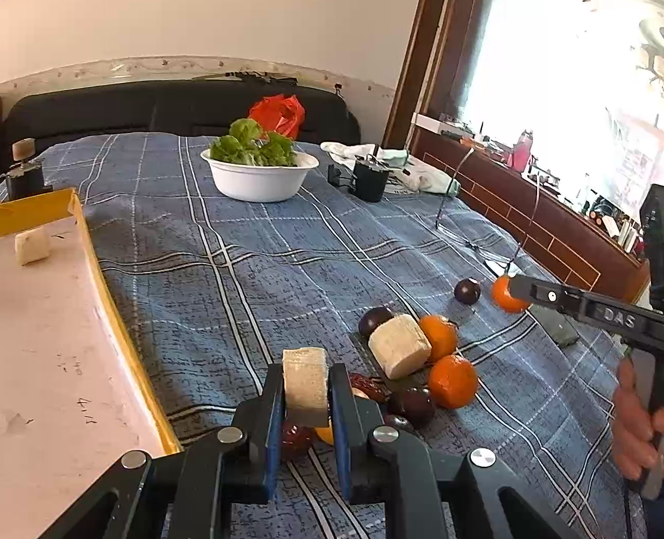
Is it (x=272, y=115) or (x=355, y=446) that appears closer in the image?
(x=355, y=446)

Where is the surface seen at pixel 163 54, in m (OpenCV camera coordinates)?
(-0.808, -1.105, 1.154)

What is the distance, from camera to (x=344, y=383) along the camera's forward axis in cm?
10.4

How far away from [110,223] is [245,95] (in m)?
1.341

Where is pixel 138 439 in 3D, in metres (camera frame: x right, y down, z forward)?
(-0.099, 0.087, 0.123)

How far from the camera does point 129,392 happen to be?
143mm

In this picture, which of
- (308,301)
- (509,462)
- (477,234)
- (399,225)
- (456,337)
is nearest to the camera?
(509,462)

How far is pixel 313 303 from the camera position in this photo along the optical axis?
0.248 metres

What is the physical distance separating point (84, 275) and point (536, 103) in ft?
6.010

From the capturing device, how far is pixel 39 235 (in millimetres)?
188

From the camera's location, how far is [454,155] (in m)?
1.232

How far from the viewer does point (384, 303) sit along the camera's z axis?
0.277 metres

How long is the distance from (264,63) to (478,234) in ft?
4.968

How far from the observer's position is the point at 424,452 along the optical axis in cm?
6.9

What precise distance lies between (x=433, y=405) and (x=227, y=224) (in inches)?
10.37

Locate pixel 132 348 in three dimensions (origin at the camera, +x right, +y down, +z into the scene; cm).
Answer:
(-9.6, 3.7, 12.7)

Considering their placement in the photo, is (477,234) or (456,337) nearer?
(456,337)

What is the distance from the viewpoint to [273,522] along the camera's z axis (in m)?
0.110

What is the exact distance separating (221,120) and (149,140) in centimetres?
90.4

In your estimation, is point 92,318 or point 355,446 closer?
point 355,446

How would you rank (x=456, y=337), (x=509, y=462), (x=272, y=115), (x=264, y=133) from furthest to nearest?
(x=272, y=115), (x=264, y=133), (x=456, y=337), (x=509, y=462)

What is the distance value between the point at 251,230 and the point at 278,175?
0.241 feet

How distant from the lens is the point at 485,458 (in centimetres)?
6.2
